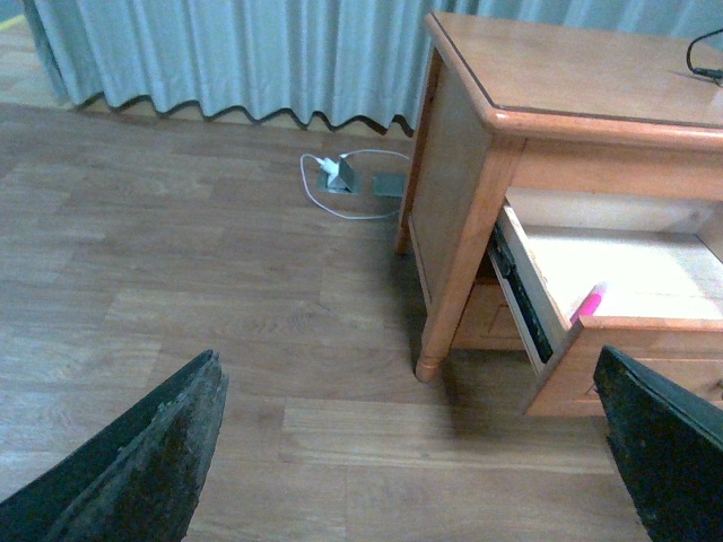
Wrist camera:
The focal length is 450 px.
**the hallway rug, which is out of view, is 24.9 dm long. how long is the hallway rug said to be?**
the hallway rug is said to be 24.9 dm long.

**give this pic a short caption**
brown desk with an open drawer

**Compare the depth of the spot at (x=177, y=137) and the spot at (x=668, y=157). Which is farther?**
spot at (x=177, y=137)

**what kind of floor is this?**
it's a grey-brown floor with a wood plank look.

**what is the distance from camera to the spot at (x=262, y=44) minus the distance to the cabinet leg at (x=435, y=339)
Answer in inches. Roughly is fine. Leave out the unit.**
24

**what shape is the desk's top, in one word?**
rectangular

